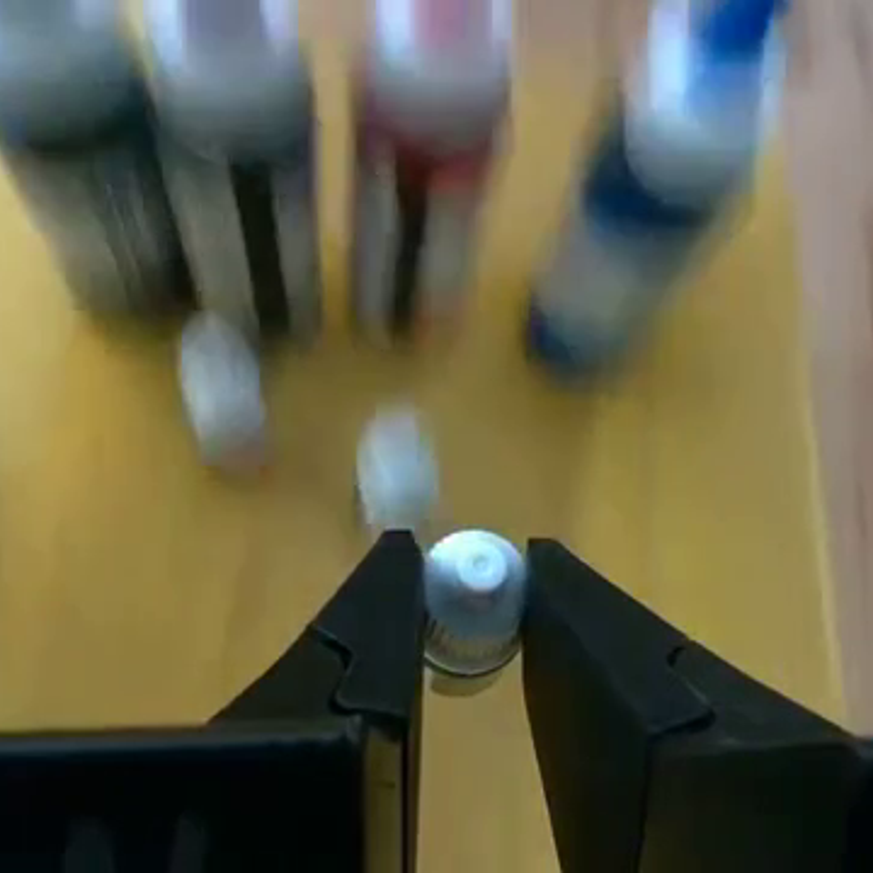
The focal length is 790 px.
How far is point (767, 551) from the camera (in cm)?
21.3
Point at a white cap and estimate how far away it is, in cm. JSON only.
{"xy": [440, 59], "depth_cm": 14.2}
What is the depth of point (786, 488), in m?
0.222
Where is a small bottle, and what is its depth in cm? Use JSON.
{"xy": [234, 83], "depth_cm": 13.8}
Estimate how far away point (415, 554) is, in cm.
9.9
